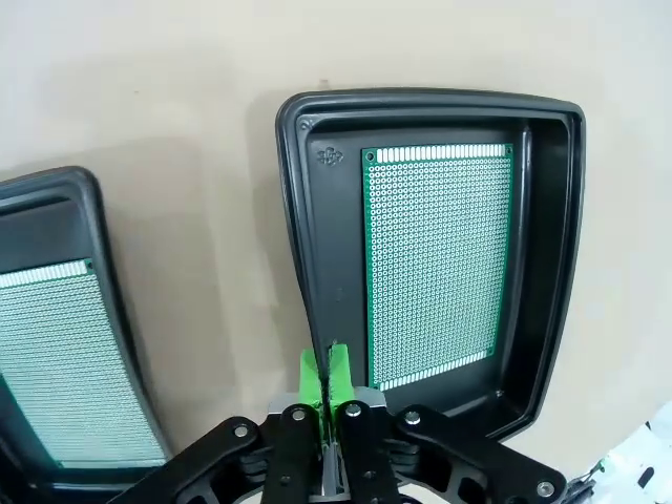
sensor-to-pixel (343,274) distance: 0.14 m
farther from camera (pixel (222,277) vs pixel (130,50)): pixel (222,277)
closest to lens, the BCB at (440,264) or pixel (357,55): pixel (357,55)
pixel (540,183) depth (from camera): 0.15 m
